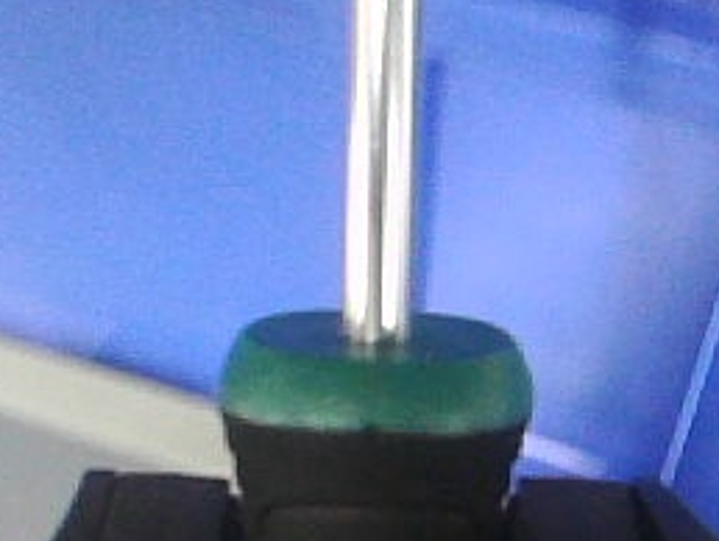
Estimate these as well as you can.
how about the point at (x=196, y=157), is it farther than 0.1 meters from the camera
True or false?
true
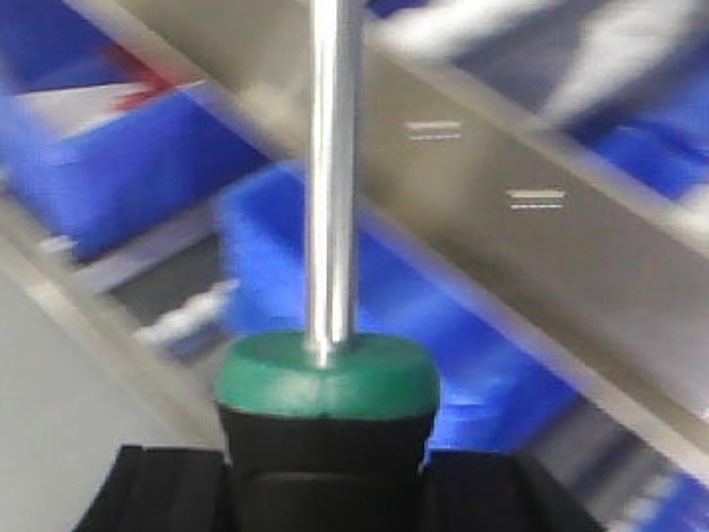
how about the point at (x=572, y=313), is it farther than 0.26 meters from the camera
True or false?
true
